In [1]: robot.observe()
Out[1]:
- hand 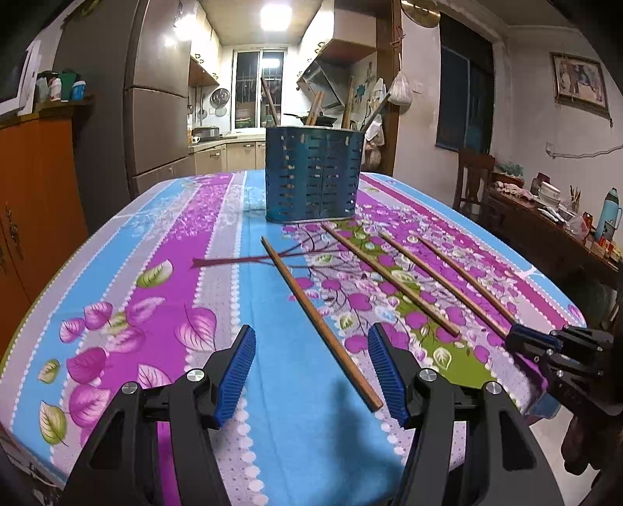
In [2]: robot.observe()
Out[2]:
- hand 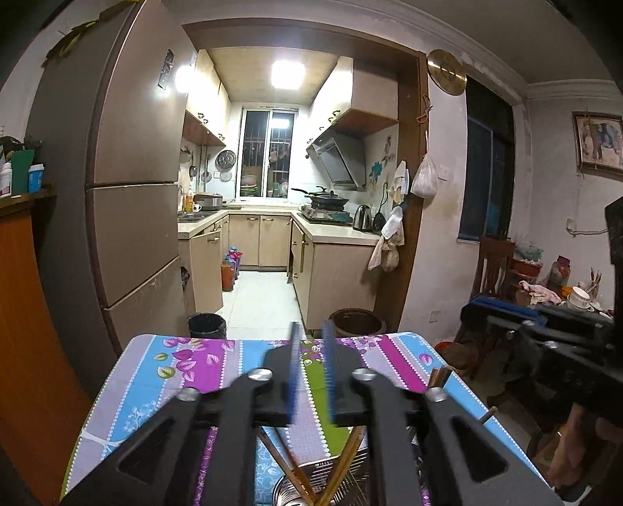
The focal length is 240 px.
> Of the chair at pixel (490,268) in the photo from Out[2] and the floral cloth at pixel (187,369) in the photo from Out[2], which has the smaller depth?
the floral cloth
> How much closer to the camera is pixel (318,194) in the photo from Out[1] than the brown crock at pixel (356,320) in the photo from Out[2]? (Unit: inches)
51.9 inches
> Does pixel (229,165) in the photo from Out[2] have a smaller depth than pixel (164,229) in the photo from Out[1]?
no
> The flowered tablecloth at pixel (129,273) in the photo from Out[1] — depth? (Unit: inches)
approximately 8.7 inches
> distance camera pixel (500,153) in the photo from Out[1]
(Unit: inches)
approximately 60.8 inches
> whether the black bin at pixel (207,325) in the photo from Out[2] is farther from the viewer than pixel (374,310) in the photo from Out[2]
no
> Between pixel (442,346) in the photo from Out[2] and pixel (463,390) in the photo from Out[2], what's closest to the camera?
pixel (463,390) in the photo from Out[2]
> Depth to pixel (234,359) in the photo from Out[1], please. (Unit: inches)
approximately 3.5 inches
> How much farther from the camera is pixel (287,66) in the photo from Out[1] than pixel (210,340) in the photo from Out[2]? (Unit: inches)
83.8 inches
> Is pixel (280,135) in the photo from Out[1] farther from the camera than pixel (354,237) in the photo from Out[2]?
no
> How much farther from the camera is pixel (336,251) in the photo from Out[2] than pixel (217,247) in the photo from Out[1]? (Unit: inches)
50.8 inches
